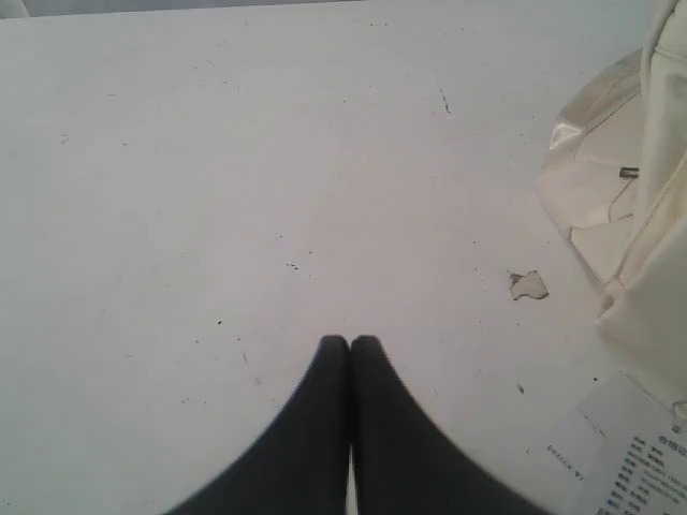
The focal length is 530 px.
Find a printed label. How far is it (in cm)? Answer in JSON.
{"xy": [633, 456], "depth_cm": 22.8}
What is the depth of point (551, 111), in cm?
44.2
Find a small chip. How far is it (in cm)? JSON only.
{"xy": [526, 283], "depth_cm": 30.2}
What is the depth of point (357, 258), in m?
0.320
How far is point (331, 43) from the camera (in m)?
0.569
